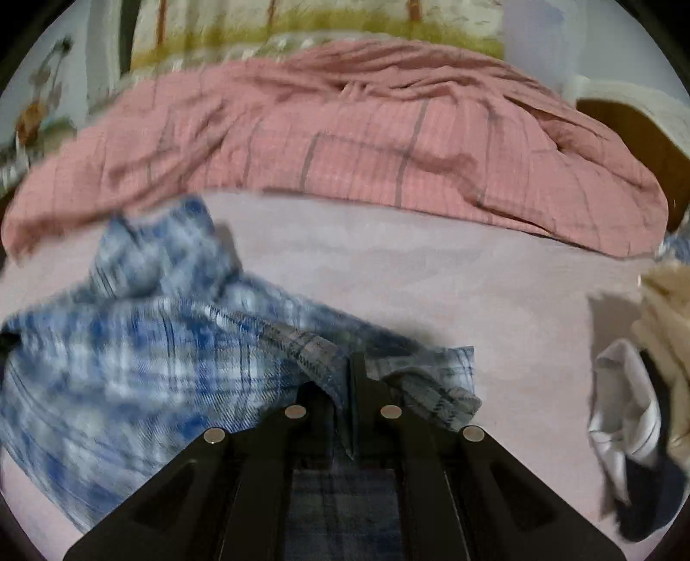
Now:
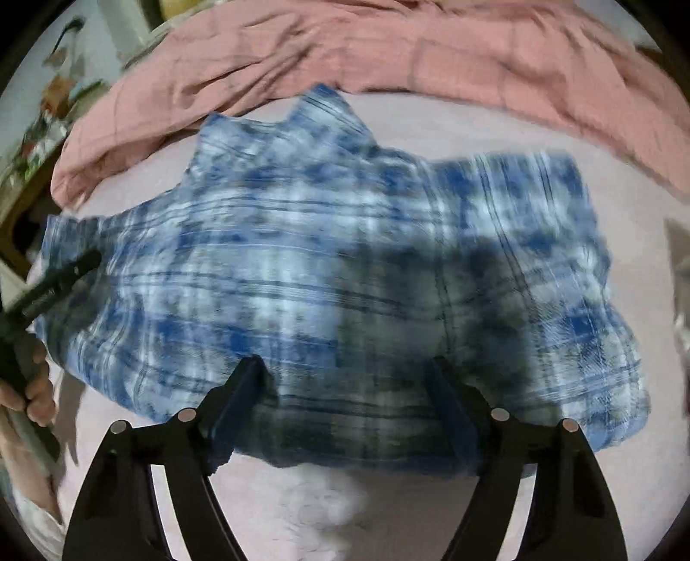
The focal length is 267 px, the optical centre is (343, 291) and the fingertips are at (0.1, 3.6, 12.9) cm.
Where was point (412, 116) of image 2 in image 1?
[293, 224]
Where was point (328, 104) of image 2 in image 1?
[192, 224]
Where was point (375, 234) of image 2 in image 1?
[177, 408]
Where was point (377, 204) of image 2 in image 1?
[185, 376]
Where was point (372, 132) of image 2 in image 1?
[239, 251]
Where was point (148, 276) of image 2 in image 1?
[27, 395]
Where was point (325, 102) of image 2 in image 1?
[189, 222]
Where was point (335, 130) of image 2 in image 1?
[192, 256]
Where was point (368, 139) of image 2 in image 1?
[223, 266]
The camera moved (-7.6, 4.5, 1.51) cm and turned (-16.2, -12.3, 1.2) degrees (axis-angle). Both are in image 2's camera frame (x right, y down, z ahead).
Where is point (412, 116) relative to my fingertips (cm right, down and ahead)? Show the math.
Same point in image 1: (293, 224)
Lens distortion: too large to triangulate
Depth by eye ≈ 23.6 cm
Right of the camera ≈ 7.4 cm
Down from the camera ≈ -18.9 cm
From the fingertips = (right, down, depth) - fingertips = (7.4, -18.9, 23.6) - (0.1, 3.6, 12.9) = (7.3, -22.5, 10.7) cm
Would the fingertips close on that exact spot? no
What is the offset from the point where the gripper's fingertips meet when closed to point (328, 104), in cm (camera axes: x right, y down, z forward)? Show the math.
Same point in image 1: (192, 224)
Lens distortion: too large to triangulate
Depth by eye ≈ 18.3 cm
Right of the camera ≈ -1.3 cm
Down from the camera ≈ -15.6 cm
From the fingertips = (right, down, depth) - fingertips = (-1.3, -15.6, 18.3) - (0.1, 3.6, 12.9) = (-1.4, -19.2, 5.4) cm
Would the fingertips close on that exact spot? no
